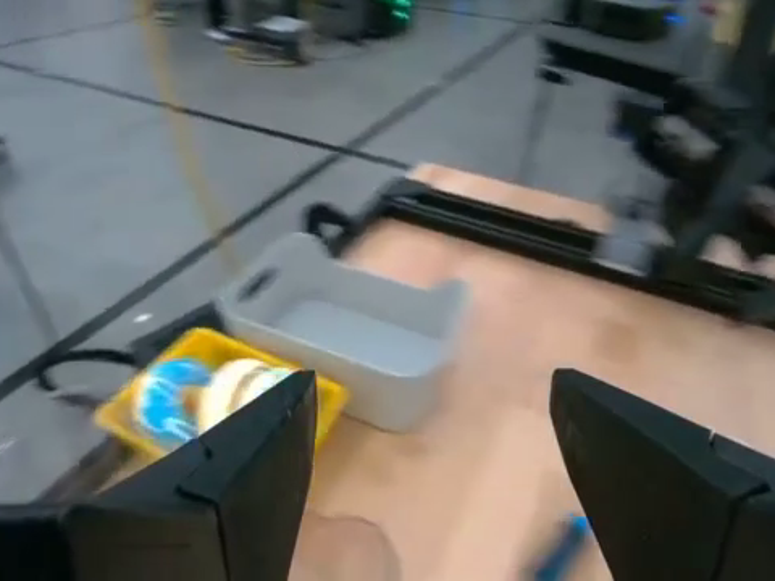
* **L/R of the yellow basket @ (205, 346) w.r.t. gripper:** left
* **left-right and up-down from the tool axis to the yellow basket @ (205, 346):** left: 165 millimetres; down: 139 millimetres
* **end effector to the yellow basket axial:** 311 millimetres
